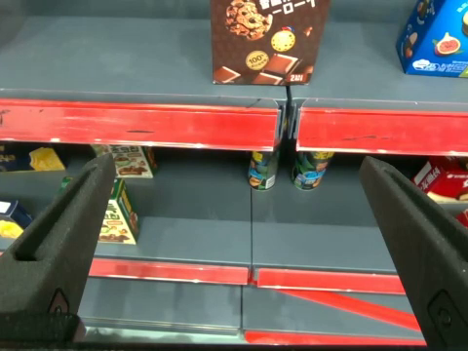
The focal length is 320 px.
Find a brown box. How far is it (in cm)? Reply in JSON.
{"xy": [267, 30], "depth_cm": 27.2}
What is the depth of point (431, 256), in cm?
8.2
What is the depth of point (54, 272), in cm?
7.5
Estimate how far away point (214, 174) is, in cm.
67.6
